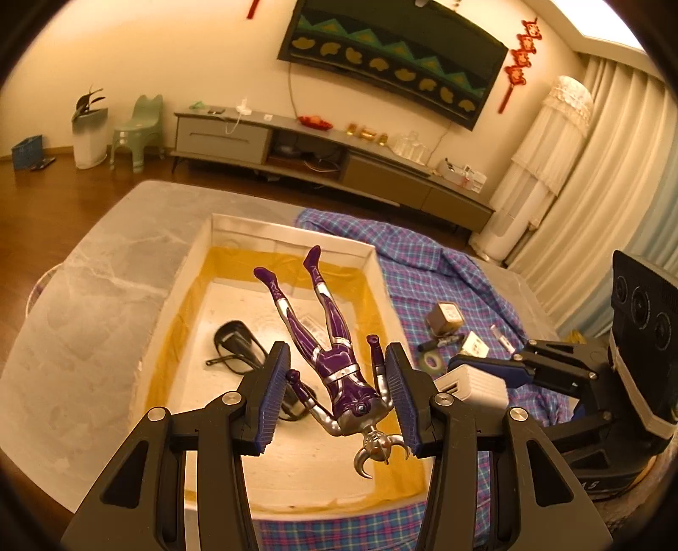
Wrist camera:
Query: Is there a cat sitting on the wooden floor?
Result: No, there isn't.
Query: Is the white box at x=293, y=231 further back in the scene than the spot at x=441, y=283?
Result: nope
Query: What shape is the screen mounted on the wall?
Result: The screen on the wall is rectangular.
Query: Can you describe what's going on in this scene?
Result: A robotic gripper is reaching over a shallow white tray, with a purple and silver toy figure between its jaws and a pair of dark glasses lying in the tray. The tray sits on a grey surface beside a plaid cloth with a few small items on it. Behind it is a living room with a wall-mounted screen, a long low cabinet and pale curtains.
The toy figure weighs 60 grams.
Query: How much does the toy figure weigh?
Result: The toy figure weighs 60 grams.
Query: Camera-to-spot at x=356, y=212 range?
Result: approximately 170.1 cm
